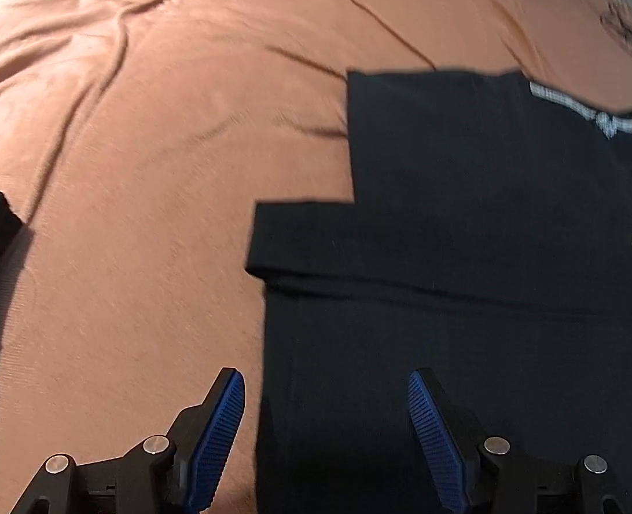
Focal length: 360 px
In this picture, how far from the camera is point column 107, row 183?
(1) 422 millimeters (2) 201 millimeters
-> (2)
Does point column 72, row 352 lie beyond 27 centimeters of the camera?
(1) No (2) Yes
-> (1)
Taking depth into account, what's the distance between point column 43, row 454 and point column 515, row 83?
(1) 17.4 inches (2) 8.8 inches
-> (1)
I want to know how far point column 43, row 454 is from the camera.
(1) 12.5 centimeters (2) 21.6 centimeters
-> (1)
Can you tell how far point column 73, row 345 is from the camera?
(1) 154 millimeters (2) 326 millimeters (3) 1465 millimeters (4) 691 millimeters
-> (1)
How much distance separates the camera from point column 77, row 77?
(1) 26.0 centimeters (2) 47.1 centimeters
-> (1)
